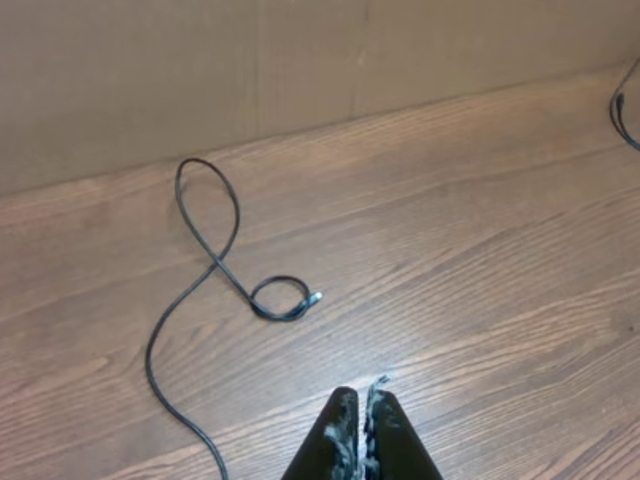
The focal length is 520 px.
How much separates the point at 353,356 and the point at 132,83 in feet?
1.350

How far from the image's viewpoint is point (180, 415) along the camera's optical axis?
1.866ft

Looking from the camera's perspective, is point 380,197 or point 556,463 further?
point 380,197

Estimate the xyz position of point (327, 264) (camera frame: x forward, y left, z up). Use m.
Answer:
(0.671, -0.012, -0.031)

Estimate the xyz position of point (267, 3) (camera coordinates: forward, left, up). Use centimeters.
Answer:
(59.2, 5.9, 27.0)

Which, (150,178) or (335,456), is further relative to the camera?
(150,178)

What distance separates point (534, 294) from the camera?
0.663m

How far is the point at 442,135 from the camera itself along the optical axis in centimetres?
79.9

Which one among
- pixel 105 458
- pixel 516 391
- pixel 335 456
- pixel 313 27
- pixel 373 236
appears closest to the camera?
pixel 335 456

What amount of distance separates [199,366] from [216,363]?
0.063 ft

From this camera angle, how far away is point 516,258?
27.19 inches

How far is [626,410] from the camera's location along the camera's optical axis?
588mm

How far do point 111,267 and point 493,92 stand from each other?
2.136 feet

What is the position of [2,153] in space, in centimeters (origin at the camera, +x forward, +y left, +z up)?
(64.6, 37.5, 10.3)

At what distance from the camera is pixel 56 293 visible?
63.5 centimetres

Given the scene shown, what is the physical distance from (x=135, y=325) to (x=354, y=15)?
45.8 cm

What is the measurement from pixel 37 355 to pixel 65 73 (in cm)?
30.9

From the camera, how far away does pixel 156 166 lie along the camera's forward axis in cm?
73.7

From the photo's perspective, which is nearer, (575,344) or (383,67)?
(575,344)

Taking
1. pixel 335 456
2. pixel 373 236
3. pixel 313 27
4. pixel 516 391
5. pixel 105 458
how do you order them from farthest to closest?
1. pixel 373 236
2. pixel 313 27
3. pixel 516 391
4. pixel 105 458
5. pixel 335 456

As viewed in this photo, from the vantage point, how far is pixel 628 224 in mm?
730

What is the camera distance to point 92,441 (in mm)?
554

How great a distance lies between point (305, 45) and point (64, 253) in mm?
394
